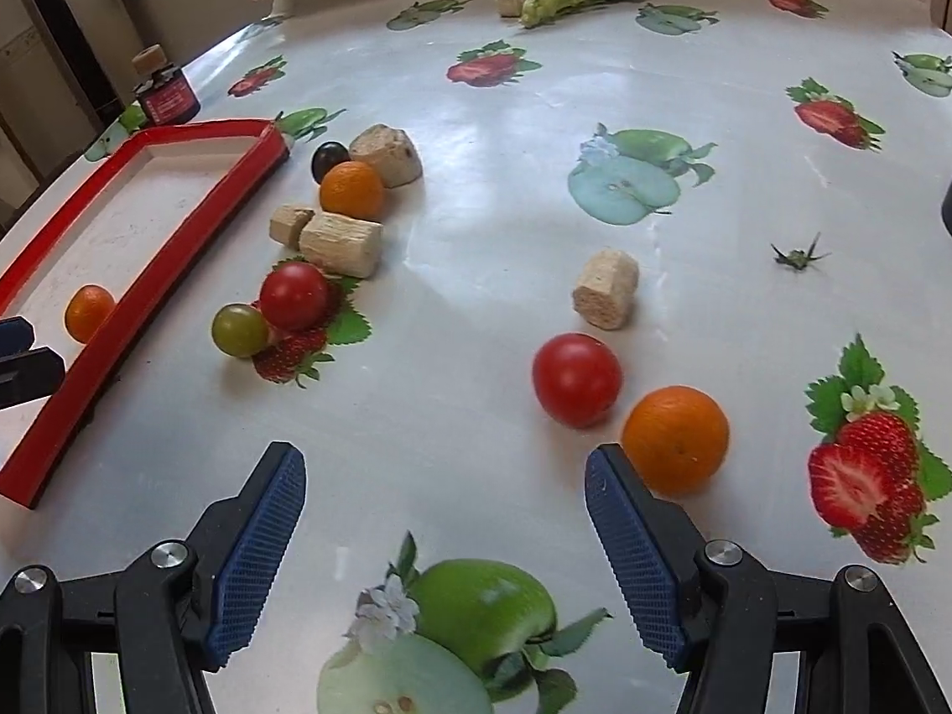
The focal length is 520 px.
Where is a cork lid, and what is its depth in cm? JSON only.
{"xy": [151, 59], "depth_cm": 41.3}
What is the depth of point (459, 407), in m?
0.20
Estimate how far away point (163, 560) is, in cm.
7.1
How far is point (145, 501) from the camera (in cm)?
20.0
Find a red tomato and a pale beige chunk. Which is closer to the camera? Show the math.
Red tomato: pixel (575, 373), depth ≈ 17.0 cm
Pale beige chunk: pixel (603, 294), depth ≈ 19.1 cm
Compare the depths: 17.0 < 19.1
Closer to the camera: red tomato
